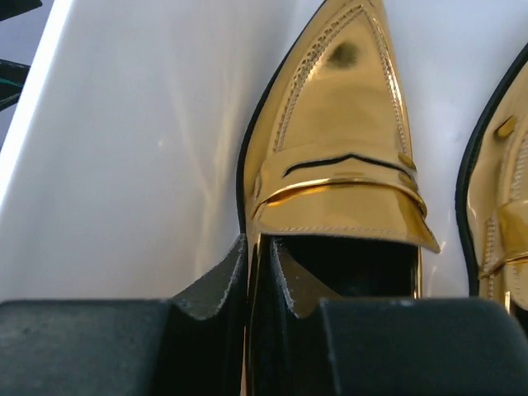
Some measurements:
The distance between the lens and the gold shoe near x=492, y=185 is 16 centimetres.
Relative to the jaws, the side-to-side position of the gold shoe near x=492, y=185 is 12 centimetres right.
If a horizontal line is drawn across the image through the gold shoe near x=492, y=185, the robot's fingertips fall below it.
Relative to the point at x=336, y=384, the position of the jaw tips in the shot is higher.
